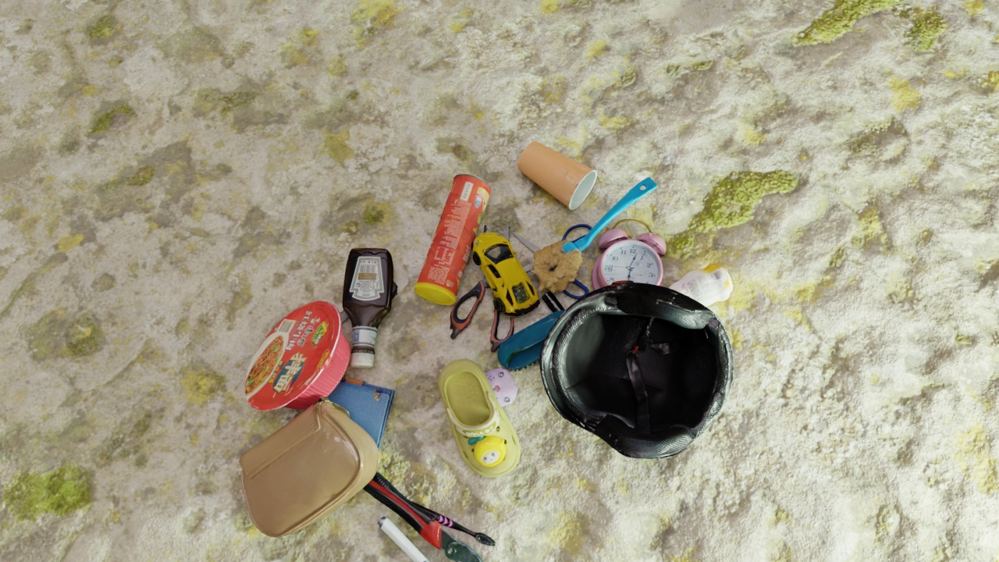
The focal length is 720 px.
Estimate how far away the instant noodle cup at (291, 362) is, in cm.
110.6
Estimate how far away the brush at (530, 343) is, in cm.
112.6
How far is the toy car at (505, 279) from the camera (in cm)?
116.9
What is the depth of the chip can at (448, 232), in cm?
119.8
